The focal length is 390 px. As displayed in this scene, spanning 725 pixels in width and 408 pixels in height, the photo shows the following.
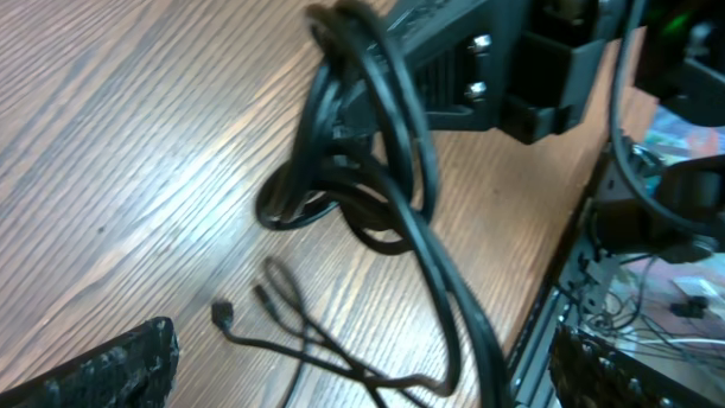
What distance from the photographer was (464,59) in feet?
0.525

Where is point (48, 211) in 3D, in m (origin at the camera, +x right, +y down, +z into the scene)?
(-0.236, 0.006, 0.292)

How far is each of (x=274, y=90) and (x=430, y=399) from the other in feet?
1.086

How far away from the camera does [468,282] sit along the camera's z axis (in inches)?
15.89

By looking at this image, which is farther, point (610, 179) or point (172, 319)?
point (610, 179)

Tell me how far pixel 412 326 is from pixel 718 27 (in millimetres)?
307

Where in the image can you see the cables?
(369,121)

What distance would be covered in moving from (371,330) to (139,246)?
211 mm

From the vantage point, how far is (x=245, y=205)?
13.46 inches

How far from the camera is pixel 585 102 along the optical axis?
16.5cm

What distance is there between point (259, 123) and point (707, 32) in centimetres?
31.8

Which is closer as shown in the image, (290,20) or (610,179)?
(290,20)

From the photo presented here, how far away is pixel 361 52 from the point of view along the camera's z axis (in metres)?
0.122

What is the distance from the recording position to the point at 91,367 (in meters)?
0.068

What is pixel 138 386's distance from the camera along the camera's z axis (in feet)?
0.266

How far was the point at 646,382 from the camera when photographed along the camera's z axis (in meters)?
0.065

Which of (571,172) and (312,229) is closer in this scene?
(312,229)

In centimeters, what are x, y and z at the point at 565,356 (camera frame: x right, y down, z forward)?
(4.7, 3.6, 8.8)
